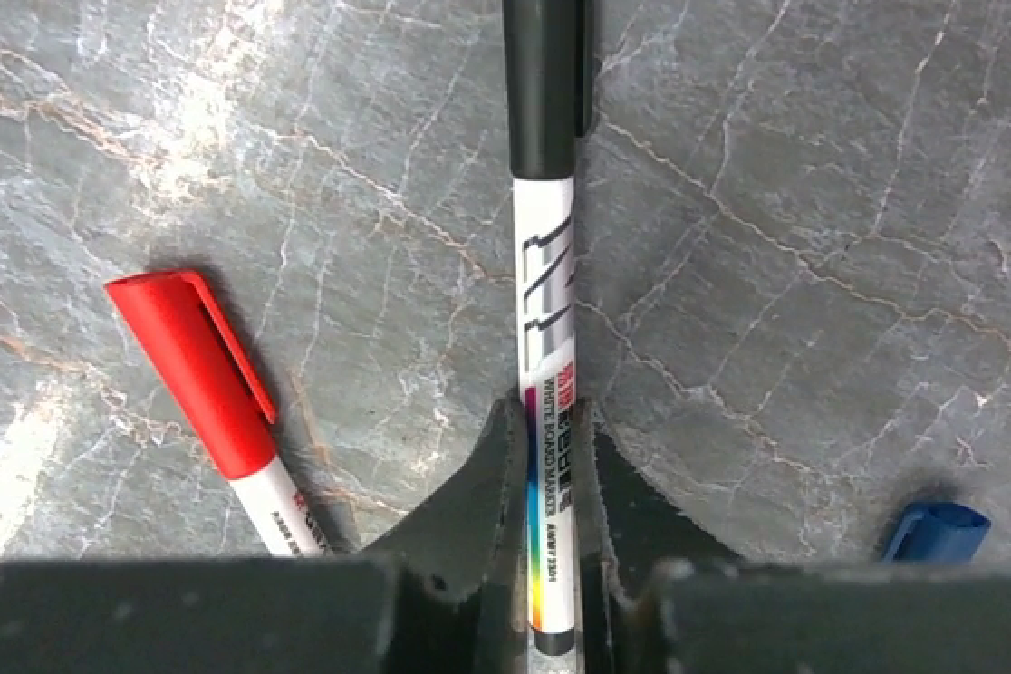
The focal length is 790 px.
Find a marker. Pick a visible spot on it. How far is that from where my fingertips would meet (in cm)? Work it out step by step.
Where the fingertips would meet: at (555, 415), depth ~ 14.9 cm
Marker: at (167, 305), depth ~ 13.5 cm
Forward = object depth - fingertip depth = 13.5 - 14.9 = -1.4 cm
Right of the fingertips ~ -6.7 cm
Down from the fingertips ~ -2.1 cm
Straight-line distance = sqrt(forward**2 + right**2 + down**2) = sqrt((-1.4)**2 + (-6.7)**2 + (-2.1)**2) = 7.2 cm
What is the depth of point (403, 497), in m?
0.160
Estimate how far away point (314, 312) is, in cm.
14.6
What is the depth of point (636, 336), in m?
0.148
